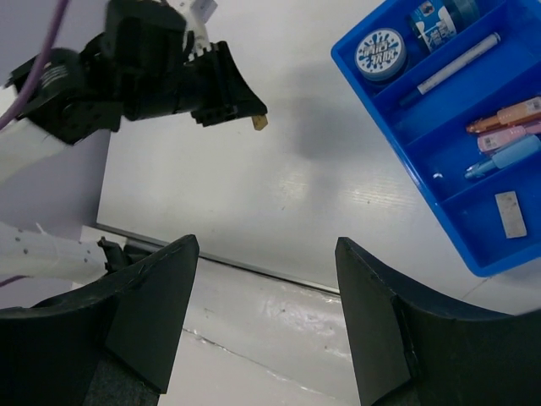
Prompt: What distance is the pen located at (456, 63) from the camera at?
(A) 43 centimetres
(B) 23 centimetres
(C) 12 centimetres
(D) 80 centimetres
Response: A

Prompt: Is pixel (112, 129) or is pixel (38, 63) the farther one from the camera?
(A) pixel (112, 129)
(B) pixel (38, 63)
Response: A

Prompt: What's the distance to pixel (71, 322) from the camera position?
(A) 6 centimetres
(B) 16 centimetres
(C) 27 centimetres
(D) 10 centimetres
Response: A

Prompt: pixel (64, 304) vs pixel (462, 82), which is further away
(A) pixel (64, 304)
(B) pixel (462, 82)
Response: B

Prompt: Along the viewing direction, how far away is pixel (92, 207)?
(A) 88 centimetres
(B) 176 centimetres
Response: A

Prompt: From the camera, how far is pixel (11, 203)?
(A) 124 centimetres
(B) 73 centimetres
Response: B

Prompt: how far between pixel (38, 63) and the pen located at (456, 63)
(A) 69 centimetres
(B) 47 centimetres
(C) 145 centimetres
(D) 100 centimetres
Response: B

